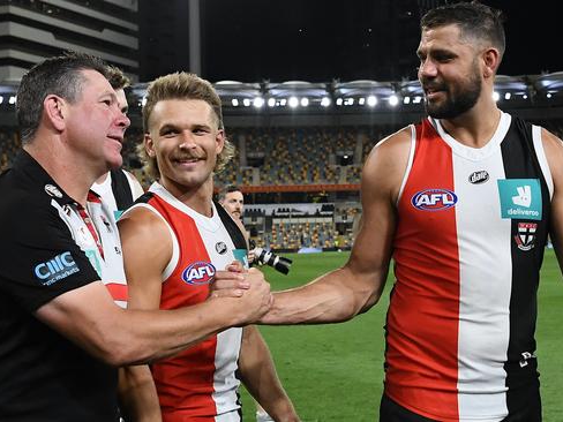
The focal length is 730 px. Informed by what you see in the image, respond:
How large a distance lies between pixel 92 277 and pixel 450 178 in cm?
157

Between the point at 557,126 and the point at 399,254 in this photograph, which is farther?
the point at 557,126

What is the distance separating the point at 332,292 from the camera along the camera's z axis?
10.8 ft

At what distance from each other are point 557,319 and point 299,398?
7.15 m

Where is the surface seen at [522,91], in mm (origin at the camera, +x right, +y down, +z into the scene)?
(17508, -8691, 52640)

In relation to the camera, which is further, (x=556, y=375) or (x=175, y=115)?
(x=556, y=375)

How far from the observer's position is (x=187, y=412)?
3041 millimetres

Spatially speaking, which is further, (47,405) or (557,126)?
(557,126)

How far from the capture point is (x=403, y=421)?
303cm

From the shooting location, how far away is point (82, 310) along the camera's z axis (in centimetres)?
228

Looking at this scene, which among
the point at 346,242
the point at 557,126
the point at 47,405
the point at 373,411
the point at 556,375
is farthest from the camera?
the point at 557,126

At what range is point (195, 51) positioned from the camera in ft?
171

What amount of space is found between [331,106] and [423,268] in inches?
2100

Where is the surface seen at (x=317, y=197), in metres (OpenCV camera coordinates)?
(2.69, -0.98, 53.77)

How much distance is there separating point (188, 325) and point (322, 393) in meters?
5.98

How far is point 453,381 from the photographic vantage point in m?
3.01

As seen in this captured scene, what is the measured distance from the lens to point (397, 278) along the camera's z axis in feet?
10.5

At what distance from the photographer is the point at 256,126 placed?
56.8m

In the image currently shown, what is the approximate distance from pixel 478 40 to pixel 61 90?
178 cm

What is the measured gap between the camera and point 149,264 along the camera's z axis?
9.57 ft

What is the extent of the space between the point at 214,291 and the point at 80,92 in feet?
2.89

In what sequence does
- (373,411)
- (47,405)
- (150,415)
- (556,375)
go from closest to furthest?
(47,405) → (150,415) → (373,411) → (556,375)

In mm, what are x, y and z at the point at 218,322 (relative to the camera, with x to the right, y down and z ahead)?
(-222, 393, 2573)
